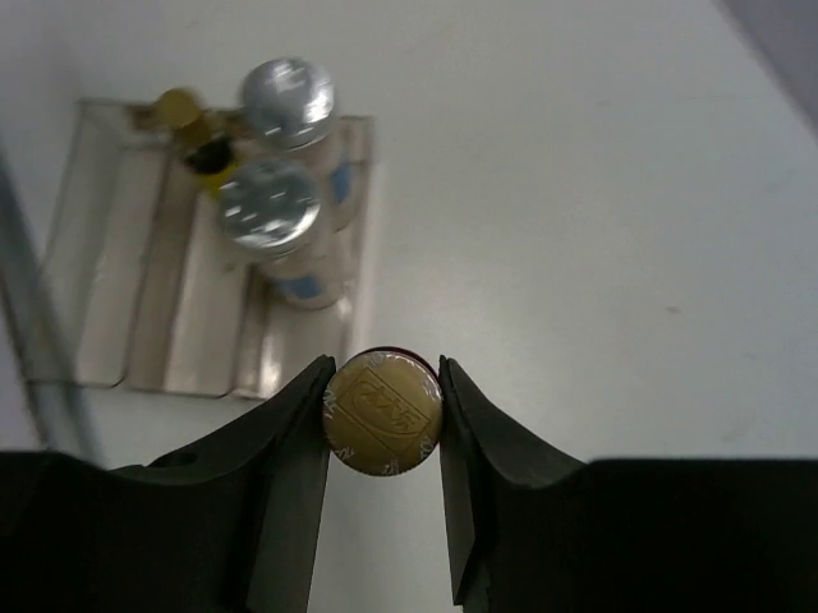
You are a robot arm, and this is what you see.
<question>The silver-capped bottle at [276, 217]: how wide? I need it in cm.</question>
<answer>roughly 5.4 centimeters</answer>
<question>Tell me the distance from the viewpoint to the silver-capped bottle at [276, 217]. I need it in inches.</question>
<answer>roughly 11.4 inches</answer>
